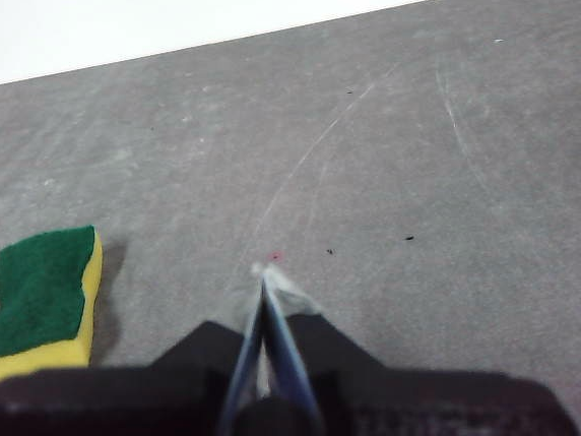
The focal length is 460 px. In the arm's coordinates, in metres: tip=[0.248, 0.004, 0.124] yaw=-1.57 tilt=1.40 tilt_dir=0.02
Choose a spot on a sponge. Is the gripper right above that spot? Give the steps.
Sponge: pixel (37, 304)
Where the gripper would land: below the image
Error right in the image ≈ -0.144 m
Error up in the image ≈ 0.094 m
Image right, in the arm's axes = (cos(yaw), sin(yaw)) = (cos(-1.57), sin(-1.57)) = (0.001, -1.000)
Image up, in the arm's axes = (-sin(yaw), cos(yaw)) = (1.000, 0.001)
Move = error right × image right + error up × image up = -0.144 × (0.001, -1.000) + 0.094 × (1.000, 0.001) = (0.094, 0.144) m
New position = tip + move = (0.248, 0.004) + (0.094, 0.144) = (0.342, 0.148) m
Distance to move = √(0.094² + 0.144²) = 0.172 m
Lined up (within 0.02 m)? 0.172 ≥ 0.02, so no
